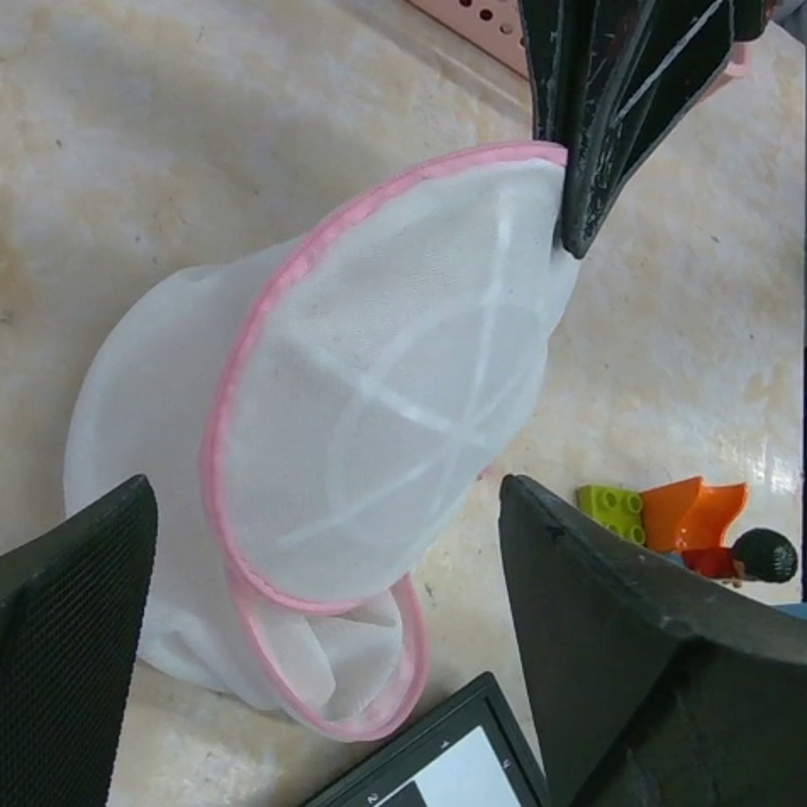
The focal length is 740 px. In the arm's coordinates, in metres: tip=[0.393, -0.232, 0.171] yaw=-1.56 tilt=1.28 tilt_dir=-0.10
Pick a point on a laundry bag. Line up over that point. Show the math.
Laundry bag: pixel (314, 382)
Spot straight below the gripper: (245, 555)
Offset right in the picture ≈ 0.005 m
Offset up in the picture ≈ 0.037 m
Picture right, in the arm's axes = (cos(yaw), sin(yaw)) = (cos(-1.56), sin(-1.56)) = (0.011, -1.000)
Picture up, in the arm's axes = (-sin(yaw), cos(yaw)) = (1.000, 0.011)
Move = offset right · picture right + offset up · picture up = 0.005 · (0.011, -1.000) + 0.037 · (1.000, 0.011) = (0.037, -0.005) m
New position = tip + move = (0.393, -0.232) + (0.037, -0.005) = (0.430, -0.237) m
Length of the move = √(0.037² + (-0.005)²) = 0.037 m
Already lined up (within 0.02 m)? 0.037 ≥ 0.02, so no
